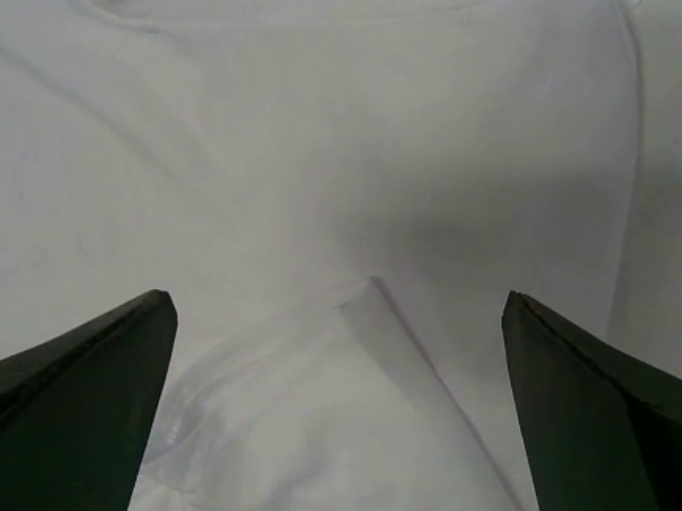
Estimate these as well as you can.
Input: Tell me the distance between point <227, 387> and point <640, 238>. Report lengths in cm. Leave out the unit.
Output: 20
Input: Find the distance between point <640, 238> and the camera. Report lengths in cm. Leave out the unit.
Output: 21
Input: Say whether point <423, 195> is located less than 10 centimeters from the camera that shot this.
Output: no
Input: How far off is point <227, 387> from whoever took this picture in cm? Leave out the unit.
Output: 31
